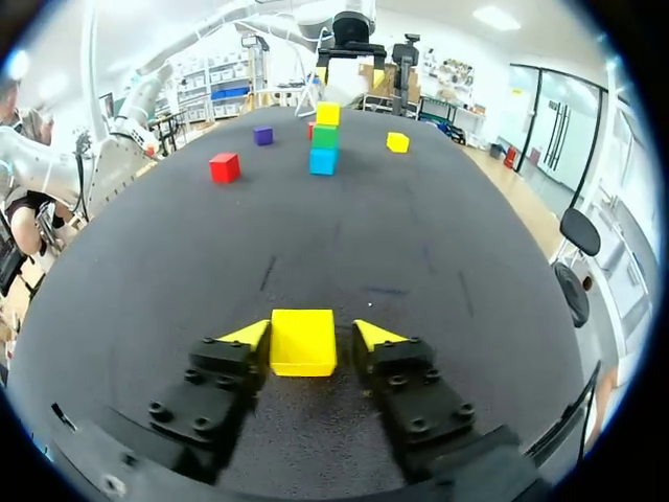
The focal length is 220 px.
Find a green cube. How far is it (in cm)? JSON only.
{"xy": [326, 135], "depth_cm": 26.3}
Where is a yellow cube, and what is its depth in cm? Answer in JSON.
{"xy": [398, 141], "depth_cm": 36.1}
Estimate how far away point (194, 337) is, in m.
0.12
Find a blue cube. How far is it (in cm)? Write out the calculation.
Pixel: (324, 159)
Edge pixels: (309, 162), (337, 162)
Apparent size = 337 - 309 = 28 px
Real size ≈ 3.5 cm
Distance from the camera = focal length · real size / apparent size = 220 · 3.5 / 28 = 27.5 cm
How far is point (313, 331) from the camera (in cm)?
10.0
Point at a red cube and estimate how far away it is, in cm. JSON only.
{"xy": [226, 172], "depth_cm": 25.4}
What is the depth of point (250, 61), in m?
2.96
